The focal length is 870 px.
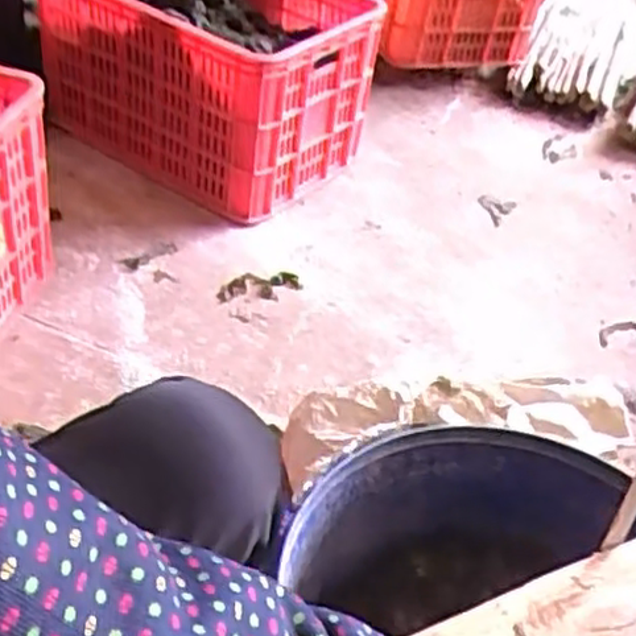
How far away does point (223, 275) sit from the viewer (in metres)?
1.34

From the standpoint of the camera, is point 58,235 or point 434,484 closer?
point 434,484

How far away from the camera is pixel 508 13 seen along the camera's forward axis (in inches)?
77.03

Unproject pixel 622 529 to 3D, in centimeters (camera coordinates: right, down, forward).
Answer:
(18.2, 12.7, 52.3)

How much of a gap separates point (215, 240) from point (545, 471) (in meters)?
0.87

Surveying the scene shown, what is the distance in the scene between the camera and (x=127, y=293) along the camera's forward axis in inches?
51.06

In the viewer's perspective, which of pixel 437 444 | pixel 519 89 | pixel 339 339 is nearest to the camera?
pixel 437 444

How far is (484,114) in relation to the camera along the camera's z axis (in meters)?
1.92

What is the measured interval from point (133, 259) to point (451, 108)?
0.88 metres

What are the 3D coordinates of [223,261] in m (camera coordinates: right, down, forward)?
(-0.150, -0.088, 1.384)

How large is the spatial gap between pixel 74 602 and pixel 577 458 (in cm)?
49.4

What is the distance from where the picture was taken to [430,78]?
74.54 inches

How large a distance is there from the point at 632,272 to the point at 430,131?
526 millimetres

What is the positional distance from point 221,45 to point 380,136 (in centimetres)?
54.5

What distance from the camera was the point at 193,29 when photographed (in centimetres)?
132.1

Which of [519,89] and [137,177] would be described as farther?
[519,89]

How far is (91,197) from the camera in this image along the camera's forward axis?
149.4 cm

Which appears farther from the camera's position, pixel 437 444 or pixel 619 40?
pixel 619 40

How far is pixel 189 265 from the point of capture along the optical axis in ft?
4.44

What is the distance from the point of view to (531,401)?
109.1 centimetres

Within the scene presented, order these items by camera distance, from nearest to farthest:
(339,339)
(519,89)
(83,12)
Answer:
(339,339) → (83,12) → (519,89)

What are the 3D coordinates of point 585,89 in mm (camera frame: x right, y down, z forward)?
(589, -504, 1977)

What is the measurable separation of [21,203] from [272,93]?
421 millimetres
